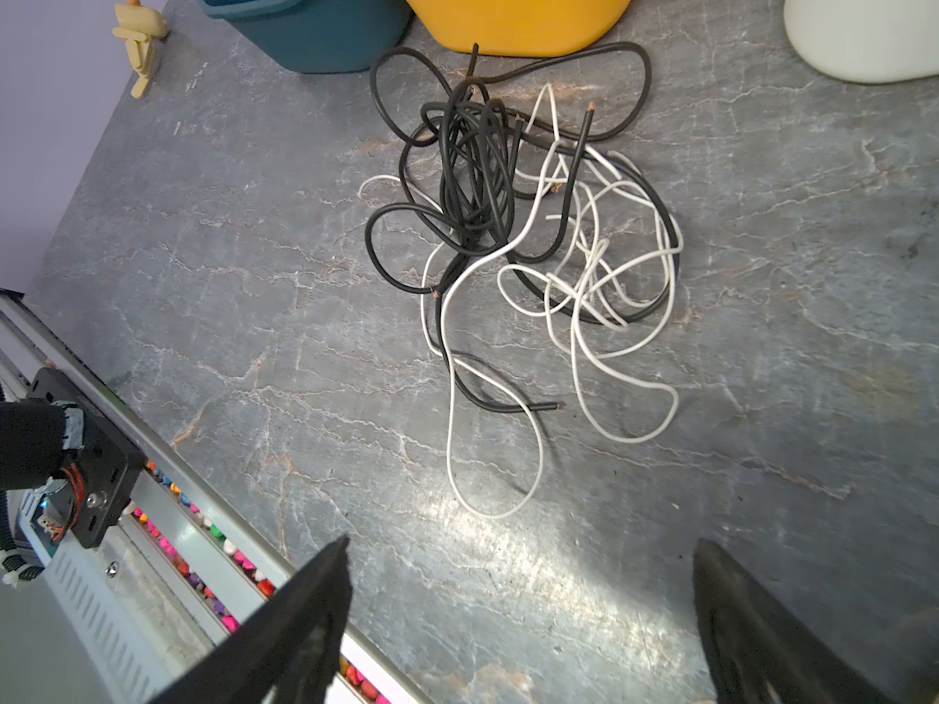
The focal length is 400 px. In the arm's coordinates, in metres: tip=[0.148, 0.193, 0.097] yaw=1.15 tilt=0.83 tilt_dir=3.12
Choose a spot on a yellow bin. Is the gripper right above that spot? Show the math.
Yellow bin: at (532, 27)
Spot straight below the gripper: (593, 516)
Gap right in the image ≈ -0.012 m
Gap up in the image ≈ 0.228 m
Image right, in the arm's axes = (cos(yaw), sin(yaw)) = (cos(1.15), sin(1.15)) = (0.408, 0.913)
Image up, in the arm's axes = (-sin(yaw), cos(yaw)) = (-0.913, 0.408)
Move = gap right * image right + gap up * image up = -0.012 * (0.408, 0.913) + 0.228 * (-0.913, 0.408) = (-0.213, 0.082) m
Goal = tip + move = (0.148, 0.193) + (-0.213, 0.082) = (-0.065, 0.275) m
Distance to move = sqrt((-0.213)^2 + 0.082^2) = 0.228 m
Lined up (within 0.02 m)? 0.228 >= 0.02, so no
